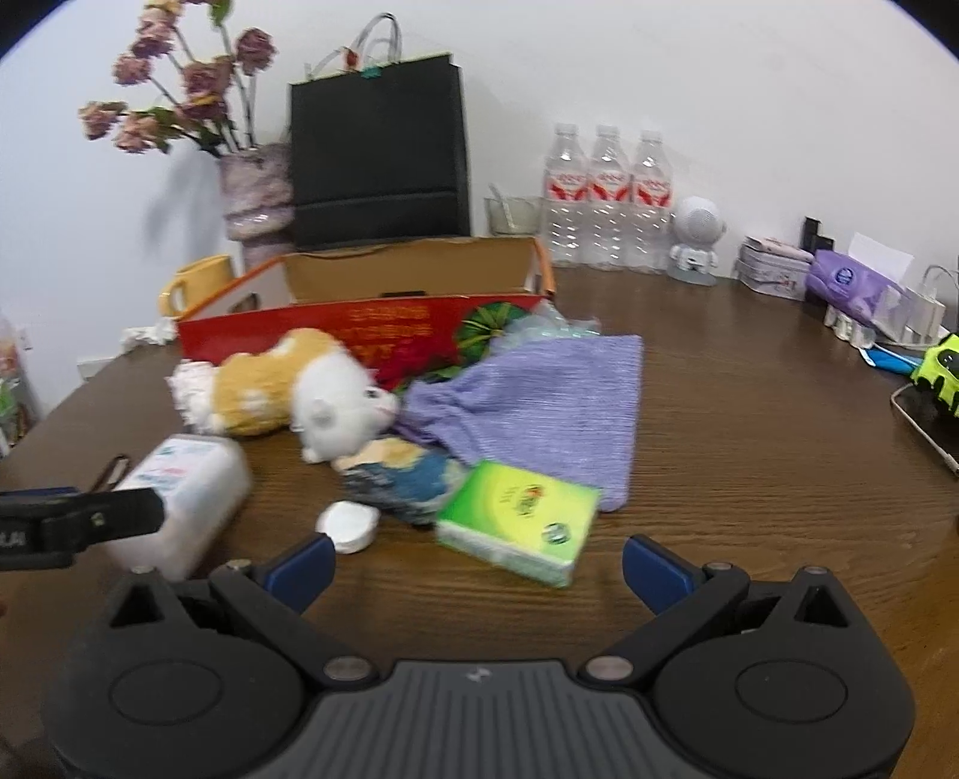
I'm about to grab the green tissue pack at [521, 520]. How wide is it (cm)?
About 6.5 cm, judging by the image.
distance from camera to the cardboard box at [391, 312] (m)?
Depth: 0.309 m.
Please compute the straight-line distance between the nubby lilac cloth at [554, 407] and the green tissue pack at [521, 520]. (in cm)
Just about 8.0 cm.
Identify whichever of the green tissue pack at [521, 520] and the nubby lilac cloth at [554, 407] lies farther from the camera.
The nubby lilac cloth is further away.
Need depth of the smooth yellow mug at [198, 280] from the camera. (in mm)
534 mm from the camera.
